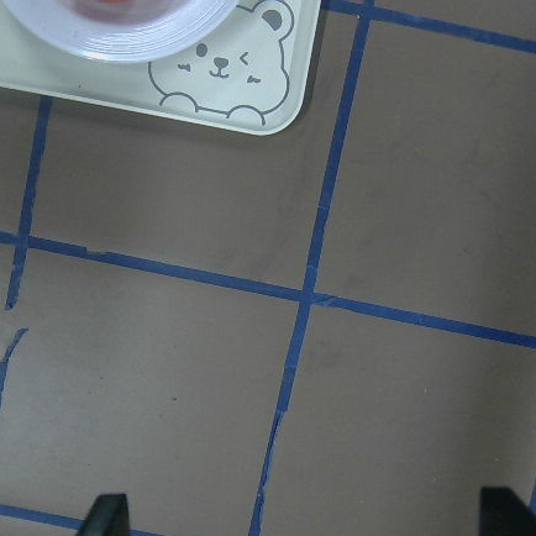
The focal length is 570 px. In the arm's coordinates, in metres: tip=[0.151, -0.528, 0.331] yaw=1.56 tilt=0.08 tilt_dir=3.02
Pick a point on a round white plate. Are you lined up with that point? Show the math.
Round white plate: at (134, 30)
Where the gripper would land: (270, 350)
Offset right in the image ≈ -0.105 m
Offset up in the image ≈ 0.264 m
Image right, in the arm's axes = (cos(yaw), sin(yaw)) = (cos(1.56), sin(1.56)) = (0.011, 1.000)
Image up, in the arm's axes = (-sin(yaw), cos(yaw)) = (-1.000, 0.011)
Move = offset right × image right + offset up × image up = -0.105 × (0.011, 1.000) + 0.264 × (-1.000, 0.011) = (-0.265, -0.102) m
Goal = tip + move = (0.151, -0.528) + (-0.265, -0.102) = (-0.114, -0.630) m
Distance to move = √((-0.265)² + (-0.102)²) = 0.284 m
Lined up (within 0.02 m)? 0.284 ≥ 0.02, so no
